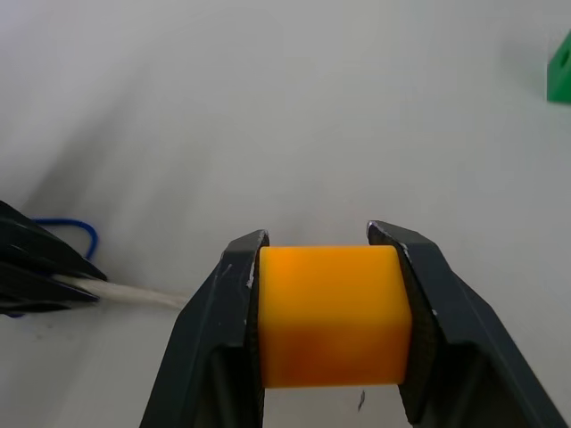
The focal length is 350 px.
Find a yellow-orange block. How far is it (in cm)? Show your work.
Pixel: (333, 315)
Endpoints: (333, 246), (336, 386)
Span in pixels = √((336 - 333)² + (386 - 246)²) = 140 px
True span ≈ 2.8 cm
Depth = focal length · true span / span in pixels = 350 · 2.8 / 140 = 7.0 cm
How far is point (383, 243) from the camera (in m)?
0.084
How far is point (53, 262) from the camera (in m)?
0.123
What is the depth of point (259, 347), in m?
0.066
